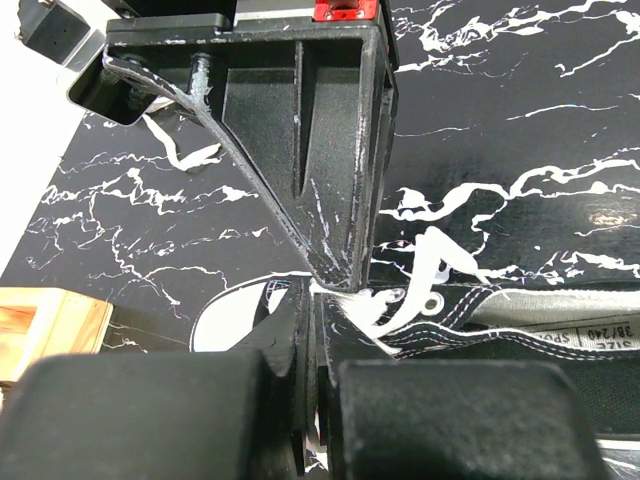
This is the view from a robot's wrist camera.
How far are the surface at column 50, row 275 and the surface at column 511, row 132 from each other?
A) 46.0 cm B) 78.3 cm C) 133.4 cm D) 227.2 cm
A

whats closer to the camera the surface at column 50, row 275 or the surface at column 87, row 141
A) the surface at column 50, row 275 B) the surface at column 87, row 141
A

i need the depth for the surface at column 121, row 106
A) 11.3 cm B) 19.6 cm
B

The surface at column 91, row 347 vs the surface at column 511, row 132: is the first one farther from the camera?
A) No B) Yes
B

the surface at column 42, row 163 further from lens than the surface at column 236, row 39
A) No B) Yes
B

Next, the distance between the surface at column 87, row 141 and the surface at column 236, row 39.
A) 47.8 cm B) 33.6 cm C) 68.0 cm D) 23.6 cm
A

